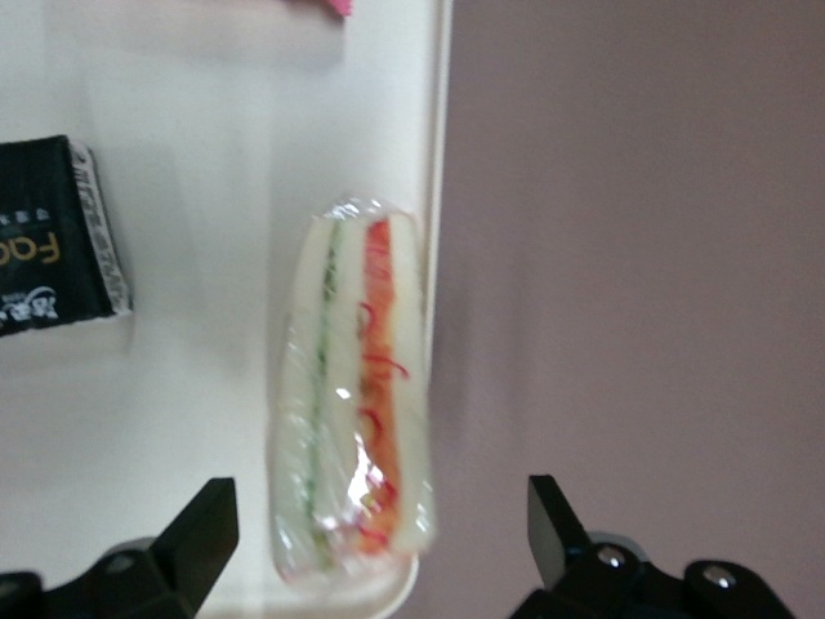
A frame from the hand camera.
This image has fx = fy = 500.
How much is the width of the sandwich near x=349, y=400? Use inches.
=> Approximately 2.1 inches
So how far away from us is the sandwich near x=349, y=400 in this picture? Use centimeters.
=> Approximately 17.2 centimeters
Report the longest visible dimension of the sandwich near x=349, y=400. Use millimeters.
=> Approximately 155 millimeters
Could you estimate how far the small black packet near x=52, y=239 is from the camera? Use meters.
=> Approximately 0.187 meters
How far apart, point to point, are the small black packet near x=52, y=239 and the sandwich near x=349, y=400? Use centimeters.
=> Approximately 13.1 centimeters
